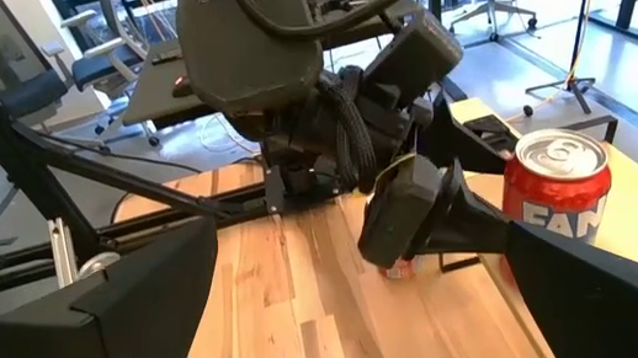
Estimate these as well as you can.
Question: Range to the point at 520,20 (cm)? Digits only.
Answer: 308.3

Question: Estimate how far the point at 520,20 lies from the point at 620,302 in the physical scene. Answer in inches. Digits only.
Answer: 143.1

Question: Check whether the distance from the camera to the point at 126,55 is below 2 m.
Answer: no

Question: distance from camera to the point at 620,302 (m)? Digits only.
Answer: 0.069

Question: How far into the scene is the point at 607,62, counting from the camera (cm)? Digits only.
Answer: 240.7

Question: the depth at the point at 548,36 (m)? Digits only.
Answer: 2.779

